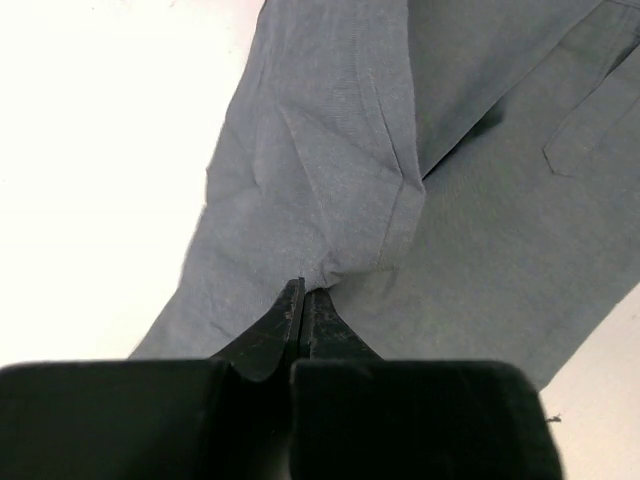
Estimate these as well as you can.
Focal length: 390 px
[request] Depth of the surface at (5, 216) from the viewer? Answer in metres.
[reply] ~0.295 m
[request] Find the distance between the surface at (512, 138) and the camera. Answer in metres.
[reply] ~0.244 m
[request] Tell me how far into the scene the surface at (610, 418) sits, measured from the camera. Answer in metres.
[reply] ~0.251 m
